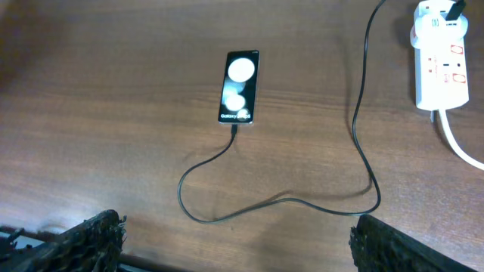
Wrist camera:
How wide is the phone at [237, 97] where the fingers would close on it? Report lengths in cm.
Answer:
7.0
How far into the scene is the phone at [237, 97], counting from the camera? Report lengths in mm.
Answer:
495
